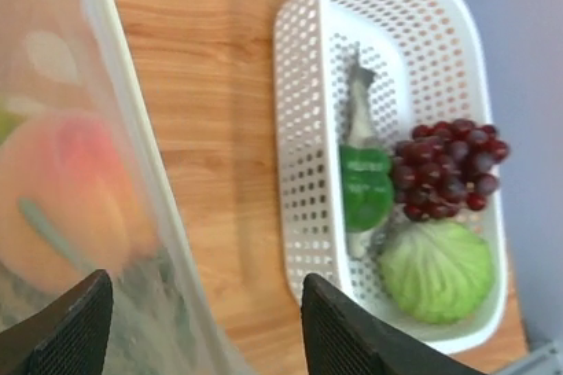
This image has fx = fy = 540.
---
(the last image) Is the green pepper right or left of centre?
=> right
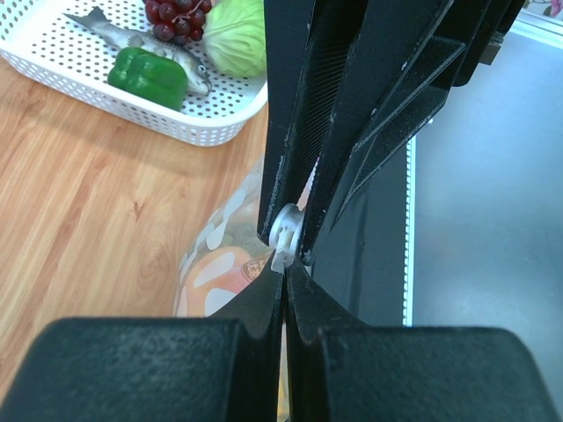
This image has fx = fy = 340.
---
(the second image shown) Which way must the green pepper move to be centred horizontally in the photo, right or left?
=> right
